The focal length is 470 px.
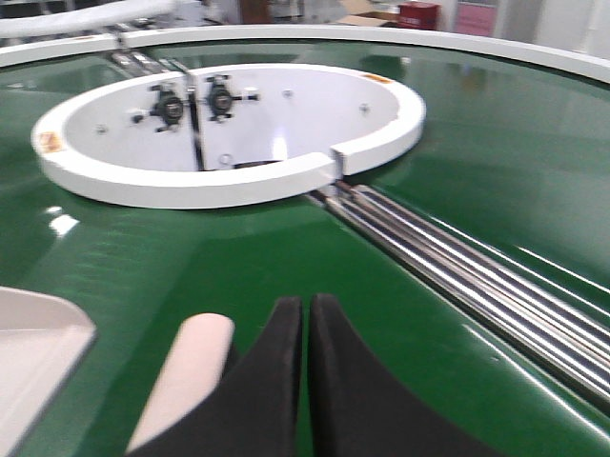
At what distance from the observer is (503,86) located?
106.3 centimetres

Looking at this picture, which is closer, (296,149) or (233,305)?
(233,305)

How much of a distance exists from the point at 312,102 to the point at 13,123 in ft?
1.941

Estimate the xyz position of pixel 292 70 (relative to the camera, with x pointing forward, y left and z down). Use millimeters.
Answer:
(1063, 27, -322)

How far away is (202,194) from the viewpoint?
22.37 inches

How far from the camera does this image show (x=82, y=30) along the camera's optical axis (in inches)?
70.16

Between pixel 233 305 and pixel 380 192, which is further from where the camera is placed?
pixel 380 192

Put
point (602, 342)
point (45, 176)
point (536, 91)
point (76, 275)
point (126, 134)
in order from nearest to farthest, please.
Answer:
point (602, 342) → point (76, 275) → point (45, 176) → point (126, 134) → point (536, 91)

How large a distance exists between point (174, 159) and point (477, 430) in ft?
2.887

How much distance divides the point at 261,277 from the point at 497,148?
18.97 inches

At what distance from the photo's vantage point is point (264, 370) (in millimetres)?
87

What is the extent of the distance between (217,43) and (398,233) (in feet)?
3.924

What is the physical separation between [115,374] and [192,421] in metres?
0.348

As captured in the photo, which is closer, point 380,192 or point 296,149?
point 380,192

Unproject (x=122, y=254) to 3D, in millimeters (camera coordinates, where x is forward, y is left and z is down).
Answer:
(507, 195, 44)

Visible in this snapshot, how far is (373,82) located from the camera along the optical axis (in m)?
0.953

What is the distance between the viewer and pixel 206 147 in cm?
110.8

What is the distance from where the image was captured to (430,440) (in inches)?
2.67

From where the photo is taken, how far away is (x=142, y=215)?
572mm

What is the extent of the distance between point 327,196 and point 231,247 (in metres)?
0.166

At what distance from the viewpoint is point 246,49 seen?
144.9 cm

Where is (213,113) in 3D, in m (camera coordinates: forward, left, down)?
(1.072, 0.205, -0.227)

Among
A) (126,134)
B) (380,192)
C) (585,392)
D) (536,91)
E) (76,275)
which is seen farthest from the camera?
(536,91)
